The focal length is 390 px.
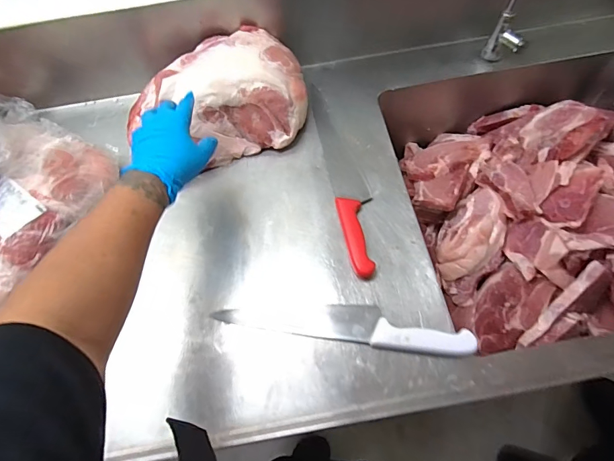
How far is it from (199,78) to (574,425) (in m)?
1.49

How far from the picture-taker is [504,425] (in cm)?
124.9

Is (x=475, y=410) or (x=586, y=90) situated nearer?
(x=586, y=90)

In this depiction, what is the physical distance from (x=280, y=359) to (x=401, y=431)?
3.052ft

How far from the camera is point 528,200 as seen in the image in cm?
74.3

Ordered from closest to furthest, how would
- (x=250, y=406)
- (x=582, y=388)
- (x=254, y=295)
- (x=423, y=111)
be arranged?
(x=250, y=406)
(x=254, y=295)
(x=423, y=111)
(x=582, y=388)

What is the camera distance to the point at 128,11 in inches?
28.53

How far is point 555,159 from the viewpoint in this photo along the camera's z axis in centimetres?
80.2

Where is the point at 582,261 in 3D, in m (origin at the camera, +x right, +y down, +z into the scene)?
(0.538, 0.060, 0.756)

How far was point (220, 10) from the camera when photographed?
2.318 ft

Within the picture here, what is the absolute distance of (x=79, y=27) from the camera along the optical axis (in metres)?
0.75

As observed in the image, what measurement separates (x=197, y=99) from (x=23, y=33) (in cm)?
38.3

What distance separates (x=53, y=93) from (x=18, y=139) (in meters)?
0.29

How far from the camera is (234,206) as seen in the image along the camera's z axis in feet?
2.21

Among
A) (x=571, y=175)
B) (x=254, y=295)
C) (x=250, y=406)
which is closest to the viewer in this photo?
(x=250, y=406)

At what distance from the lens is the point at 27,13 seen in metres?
0.69

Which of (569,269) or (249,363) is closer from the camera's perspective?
(249,363)

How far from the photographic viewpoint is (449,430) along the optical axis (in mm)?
1260

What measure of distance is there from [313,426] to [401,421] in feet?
2.99

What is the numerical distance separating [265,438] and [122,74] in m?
0.79

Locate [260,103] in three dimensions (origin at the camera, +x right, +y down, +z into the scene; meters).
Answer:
(-0.078, -0.216, 0.661)

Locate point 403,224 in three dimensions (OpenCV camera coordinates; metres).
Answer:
(0.156, -0.009, 0.630)
